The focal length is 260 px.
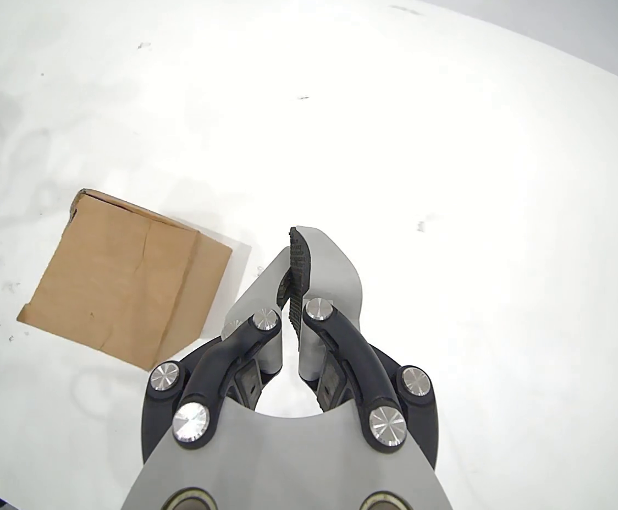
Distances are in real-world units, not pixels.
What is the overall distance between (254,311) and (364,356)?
3.9 cm

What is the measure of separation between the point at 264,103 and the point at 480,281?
25.0 centimetres

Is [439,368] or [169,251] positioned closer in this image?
[169,251]

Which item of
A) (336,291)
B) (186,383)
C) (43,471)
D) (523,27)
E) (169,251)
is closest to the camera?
(186,383)

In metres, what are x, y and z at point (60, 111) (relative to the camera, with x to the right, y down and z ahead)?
(-0.245, -0.139, 0.231)

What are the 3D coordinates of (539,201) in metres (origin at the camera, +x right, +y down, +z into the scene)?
(0.209, -0.048, 0.229)

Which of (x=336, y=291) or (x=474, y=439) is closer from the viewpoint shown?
(x=336, y=291)

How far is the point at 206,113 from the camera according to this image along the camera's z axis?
0.765 feet

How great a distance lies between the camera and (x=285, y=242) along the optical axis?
0.736 ft

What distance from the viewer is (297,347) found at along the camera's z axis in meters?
0.216

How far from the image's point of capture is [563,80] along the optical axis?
0.240m

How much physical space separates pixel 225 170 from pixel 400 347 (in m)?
0.212

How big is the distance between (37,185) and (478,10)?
47.7 centimetres

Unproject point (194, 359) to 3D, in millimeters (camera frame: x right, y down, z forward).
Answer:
(-35, 31, 79)

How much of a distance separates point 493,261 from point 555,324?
7.7 centimetres

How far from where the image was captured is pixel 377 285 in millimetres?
222

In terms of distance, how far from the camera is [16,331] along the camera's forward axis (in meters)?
0.214

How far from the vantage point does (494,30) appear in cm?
24.5

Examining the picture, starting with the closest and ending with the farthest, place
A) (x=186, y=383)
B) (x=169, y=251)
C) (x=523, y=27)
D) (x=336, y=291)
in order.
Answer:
(x=186, y=383) → (x=336, y=291) → (x=169, y=251) → (x=523, y=27)

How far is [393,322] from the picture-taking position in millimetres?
219

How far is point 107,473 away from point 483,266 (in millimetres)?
357

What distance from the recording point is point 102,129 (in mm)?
230
